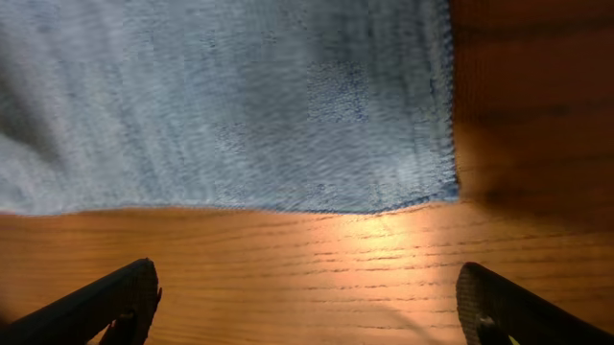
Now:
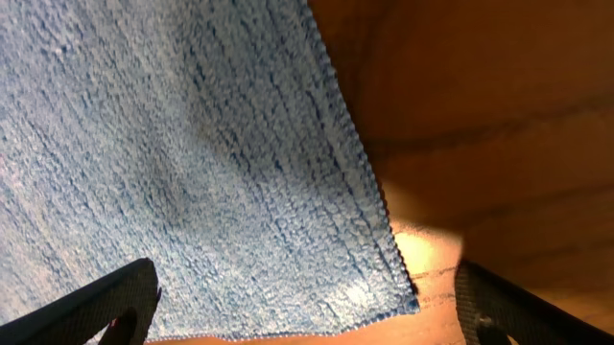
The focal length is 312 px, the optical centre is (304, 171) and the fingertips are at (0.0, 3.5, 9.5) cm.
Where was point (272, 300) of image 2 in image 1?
[324, 172]
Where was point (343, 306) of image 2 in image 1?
[389, 184]
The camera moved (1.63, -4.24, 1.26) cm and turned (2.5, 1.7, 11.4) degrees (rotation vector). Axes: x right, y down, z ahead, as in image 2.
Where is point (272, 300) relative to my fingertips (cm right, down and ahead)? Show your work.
In image 1: (324, 172)
Lens distortion: small
Without the rotation = (324, 172) rotated by (-2.5, -1.7, -11.4) degrees = (316, 182)
Disparity in y = 182 − 300 = -118 px
Pixels from centre = 182 − 171 = 11 px
Depth = (focal length × move down − pixels from centre × move ahead) ÷ disparity = (312 × (-4.24) − 11 × 1.26) ÷ (-118) = (-1322.88 − 13.86) ÷ (-118) = -1336.74 ÷ (-118) = 11.3 cm
Right of the camera = (x − centre x) × depth ÷ focal length = (272 − 304) × 11.3 ÷ 312 = -1.2 cm
Down from the camera = (y − centre y) × depth ÷ focal length = (300 − 171) × 11.3 ÷ 312 = 4.7 cm
Offset = (right, down, depth) − fingertips = (-1.2, 4.7, 11.3) − (0.0, 3.5, 9.5) = (-1.2, 1.2, 1.8) cm
Would the fingertips close on that exact spot? no
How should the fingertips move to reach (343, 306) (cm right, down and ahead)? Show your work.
In image 1: (389, 184)
Lens distortion: small
Without the rotation = (389, 184) rotated by (-2.5, -1.7, -11.4) degrees = (382, 181)
Disparity in y = 181 − 306 = -125 px
Pixels from centre = 181 − 171 = 10 px
Depth = (focal length × move down − pixels from centre × move ahead) ÷ disparity = (312 × (-4.24) − 10 × 1.26) ÷ (-125) = (-1322.88 − 12.6) ÷ (-125) = -1335.48 ÷ (-125) = 10.7 cm
Right of the camera = (x − centre x) × depth ÷ focal length = (343 − 304) × 10.7 ÷ 312 = 1.3 cm
Down from the camera = (y − centre y) × depth ÷ focal length = (306 − 171) × 10.7 ÷ 312 = 4.6 cm
Offset = (right, down, depth) − fingertips = (1.3, 4.6, 10.7) − (0.0, 3.5, 9.5) = (1.3, 1.1, 1.2) cm
Would the fingertips close on that exact spot? maybe
